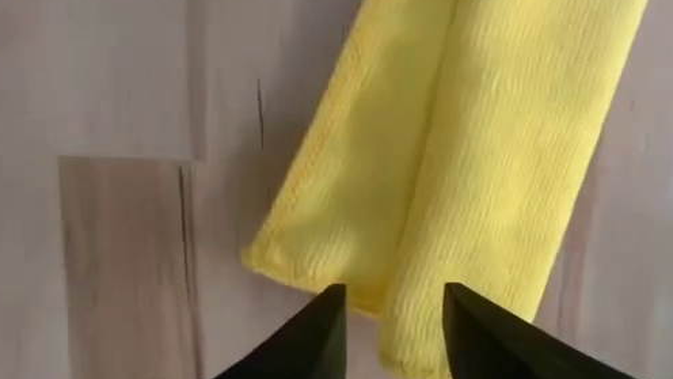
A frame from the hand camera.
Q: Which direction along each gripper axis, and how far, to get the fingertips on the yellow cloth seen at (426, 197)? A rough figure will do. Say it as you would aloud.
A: Right: one centimetre / up: two centimetres / forward: three centimetres.
